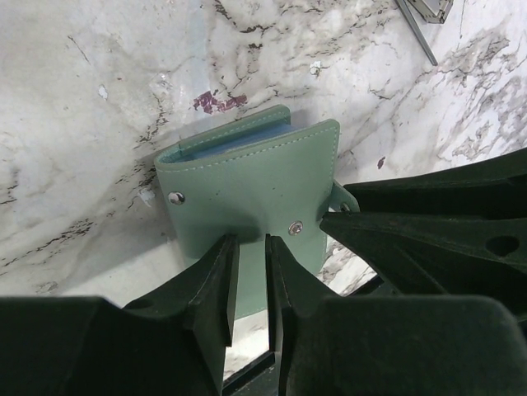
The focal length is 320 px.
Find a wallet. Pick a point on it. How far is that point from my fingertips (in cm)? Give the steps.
Where the fingertips would meet: pixel (251, 243), depth ≈ 14.9 cm
Wallet: pixel (251, 177), depth ≈ 13.6 cm
Forward = object depth - fingertip depth = 13.6 - 14.9 = -1.3 cm
Right of the fingertips ≈ 0.1 cm
Down from the fingertips ≈ -2.9 cm
Straight-line distance = √(forward² + right² + down²) = √((-1.3)² + 0.1² + (-2.9)²) = 3.2 cm
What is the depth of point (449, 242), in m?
0.124
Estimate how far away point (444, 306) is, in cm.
3.3
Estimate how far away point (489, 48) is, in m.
0.261
